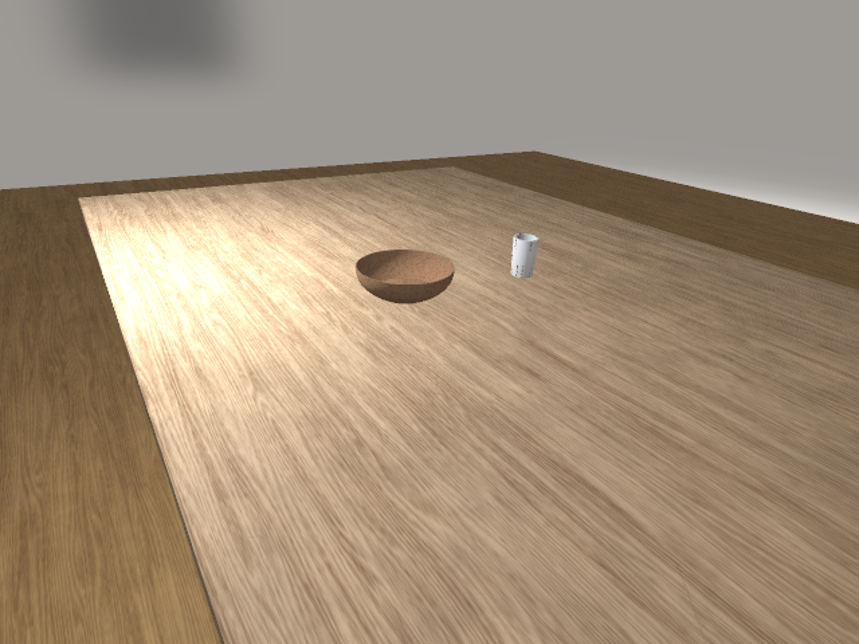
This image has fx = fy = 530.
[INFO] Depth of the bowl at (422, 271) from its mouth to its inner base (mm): 34
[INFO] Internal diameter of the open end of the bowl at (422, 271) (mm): 124
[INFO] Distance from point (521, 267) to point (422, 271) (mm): 144
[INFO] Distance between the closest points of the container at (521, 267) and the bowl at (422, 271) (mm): 110
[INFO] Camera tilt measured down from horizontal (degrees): 27
